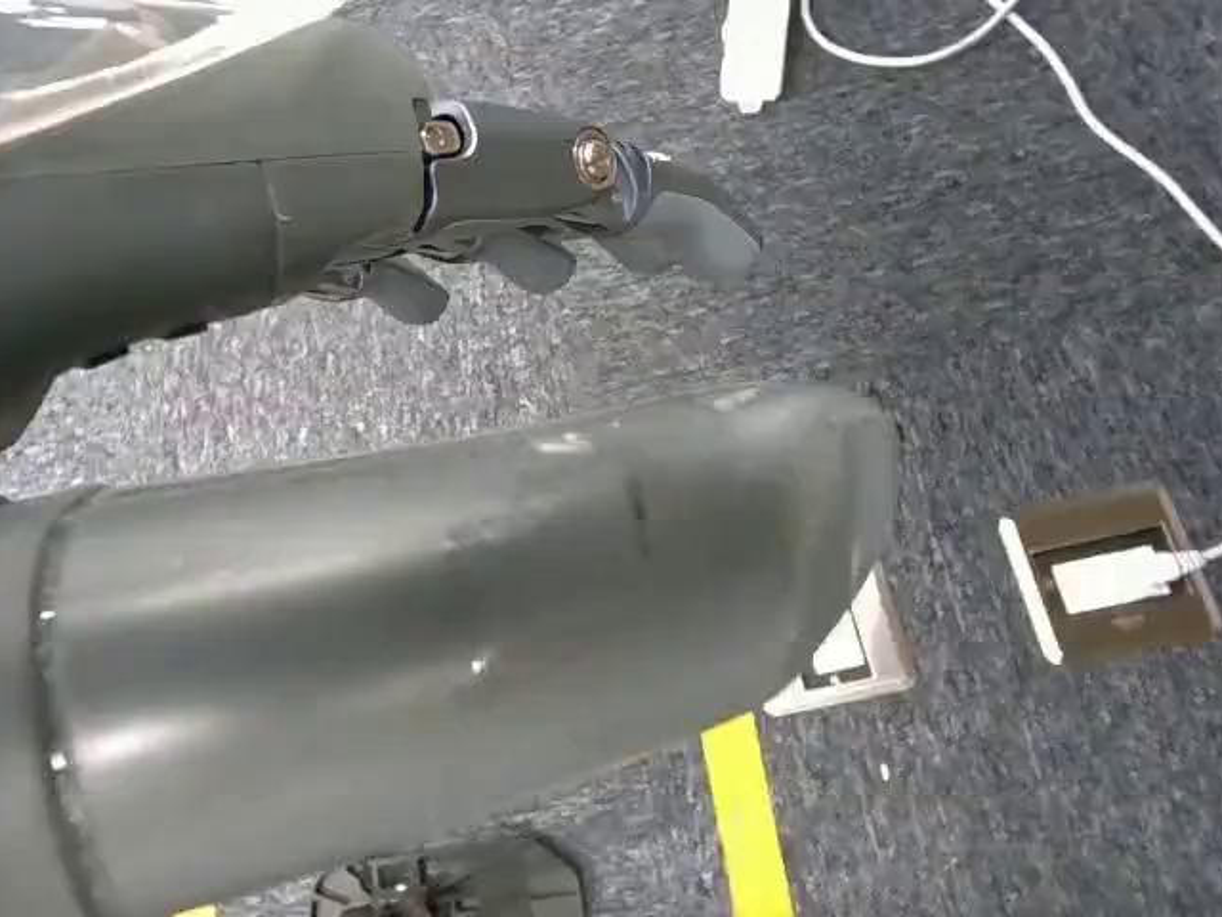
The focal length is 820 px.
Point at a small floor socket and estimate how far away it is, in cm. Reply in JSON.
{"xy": [1108, 616], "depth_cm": 60.8}
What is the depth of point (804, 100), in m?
0.772
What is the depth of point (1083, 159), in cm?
69.4
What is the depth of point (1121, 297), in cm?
66.0
